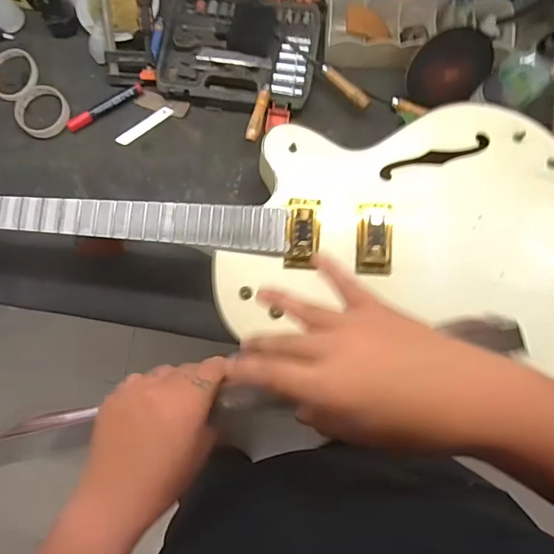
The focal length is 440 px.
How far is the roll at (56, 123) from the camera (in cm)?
72.8
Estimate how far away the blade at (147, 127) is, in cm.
73.0
